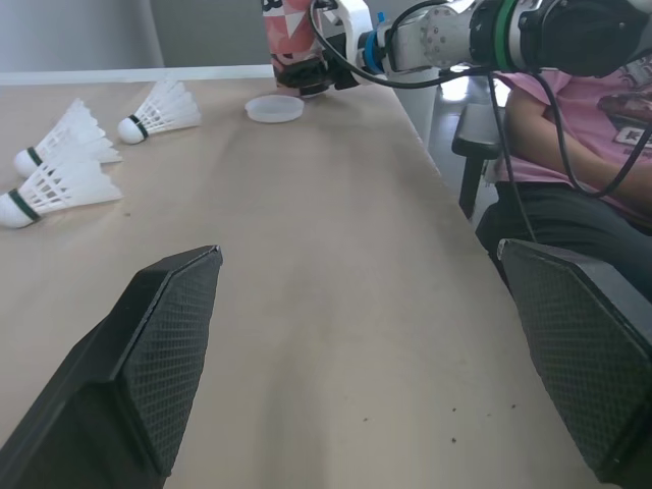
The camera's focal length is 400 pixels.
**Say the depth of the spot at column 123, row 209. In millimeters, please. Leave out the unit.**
303

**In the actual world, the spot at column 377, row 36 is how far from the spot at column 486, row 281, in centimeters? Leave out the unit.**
31.5

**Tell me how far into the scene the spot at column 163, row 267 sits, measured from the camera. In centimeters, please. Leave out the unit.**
7.7

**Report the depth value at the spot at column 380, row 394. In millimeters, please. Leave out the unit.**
176

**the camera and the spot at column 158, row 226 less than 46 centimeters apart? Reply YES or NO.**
YES

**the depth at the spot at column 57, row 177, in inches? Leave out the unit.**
11.1

